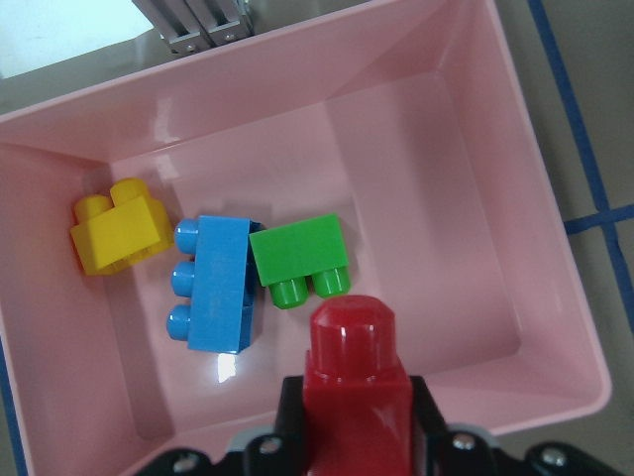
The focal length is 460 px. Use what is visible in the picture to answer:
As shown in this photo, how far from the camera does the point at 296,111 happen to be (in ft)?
1.183

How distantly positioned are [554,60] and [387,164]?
147 millimetres

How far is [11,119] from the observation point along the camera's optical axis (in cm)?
27.5

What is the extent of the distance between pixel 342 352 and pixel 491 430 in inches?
5.79

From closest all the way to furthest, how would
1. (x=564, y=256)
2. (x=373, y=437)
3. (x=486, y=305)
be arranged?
(x=373, y=437)
(x=564, y=256)
(x=486, y=305)

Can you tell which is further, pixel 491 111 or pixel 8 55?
pixel 8 55

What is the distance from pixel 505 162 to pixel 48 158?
31.4 cm

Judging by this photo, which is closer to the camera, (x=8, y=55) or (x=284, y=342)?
(x=284, y=342)

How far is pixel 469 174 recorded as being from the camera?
34.6cm

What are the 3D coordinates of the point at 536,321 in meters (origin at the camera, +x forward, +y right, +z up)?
(0.305, 0.144, -0.055)

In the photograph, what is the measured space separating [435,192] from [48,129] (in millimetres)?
270

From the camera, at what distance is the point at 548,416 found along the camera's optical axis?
236 millimetres

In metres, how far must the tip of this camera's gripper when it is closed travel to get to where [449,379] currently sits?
0.187

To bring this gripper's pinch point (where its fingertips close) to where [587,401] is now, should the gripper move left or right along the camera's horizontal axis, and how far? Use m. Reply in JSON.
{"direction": "right", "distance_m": 0.127}

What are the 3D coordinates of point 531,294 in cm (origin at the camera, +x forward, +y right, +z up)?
(30.1, 13.9, -3.7)

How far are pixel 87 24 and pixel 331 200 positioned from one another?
31.7 cm

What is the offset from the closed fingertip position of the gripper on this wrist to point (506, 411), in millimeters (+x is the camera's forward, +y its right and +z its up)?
(95, 92, -38)

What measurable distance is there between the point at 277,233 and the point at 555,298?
178 mm

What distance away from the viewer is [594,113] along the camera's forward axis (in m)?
0.342

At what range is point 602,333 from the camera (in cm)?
33.4

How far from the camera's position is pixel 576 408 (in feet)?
0.772

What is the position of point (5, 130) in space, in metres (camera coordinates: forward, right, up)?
(0.284, -0.195, 0.067)

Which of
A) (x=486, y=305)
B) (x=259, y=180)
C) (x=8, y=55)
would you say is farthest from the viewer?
(x=8, y=55)

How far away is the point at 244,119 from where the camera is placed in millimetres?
356

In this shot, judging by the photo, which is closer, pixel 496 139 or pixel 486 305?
pixel 496 139

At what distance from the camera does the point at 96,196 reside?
1.152ft

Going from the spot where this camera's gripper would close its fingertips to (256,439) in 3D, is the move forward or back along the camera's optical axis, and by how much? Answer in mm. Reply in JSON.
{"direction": "back", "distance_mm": 46}
